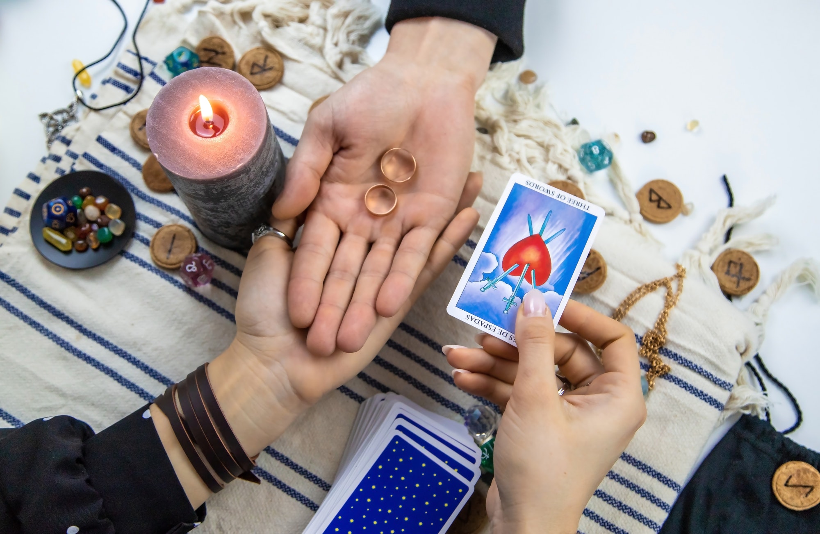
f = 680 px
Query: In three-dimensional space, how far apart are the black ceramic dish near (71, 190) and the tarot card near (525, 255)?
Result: About 32.1 centimeters.
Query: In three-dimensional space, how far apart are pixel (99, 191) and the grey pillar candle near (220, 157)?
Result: About 16.4 centimeters.
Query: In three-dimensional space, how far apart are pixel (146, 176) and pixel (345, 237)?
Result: About 16.6 centimeters.
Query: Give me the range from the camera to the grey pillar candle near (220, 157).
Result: About 37.5 centimeters.
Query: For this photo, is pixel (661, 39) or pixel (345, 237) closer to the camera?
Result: Pixel (345, 237).
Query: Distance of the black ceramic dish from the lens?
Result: About 48.4 centimeters.
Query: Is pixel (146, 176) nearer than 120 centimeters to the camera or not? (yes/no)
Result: Yes.
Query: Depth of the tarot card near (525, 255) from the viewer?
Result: About 42.6 centimeters.
